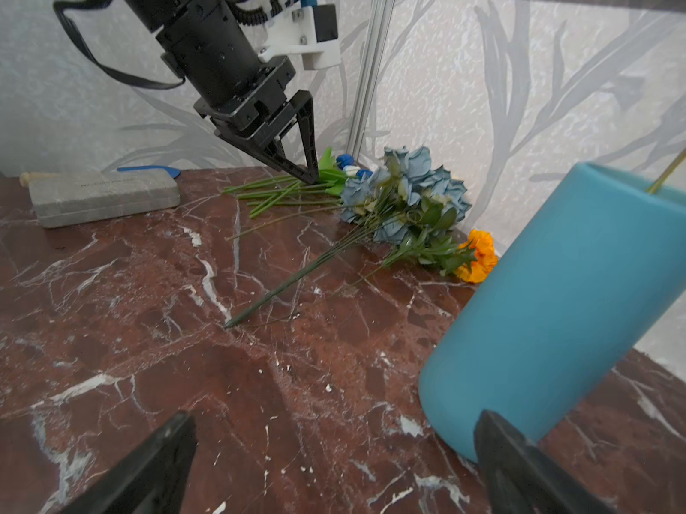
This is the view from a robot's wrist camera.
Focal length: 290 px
Operator: gripper needs to line up with the orange marigold. which way should it move sideways, left or right?
(A) right (B) left
Robot: A
Operator: Which way, right or left, should the tall blue vase be shifted to be centred horizontally in the image?
(A) left (B) right
Robot: A
Operator: The tall blue vase is staying where it is; to get the orange marigold there, must it go farther from the camera or closer to it?
(A) closer (B) farther
Robot: A
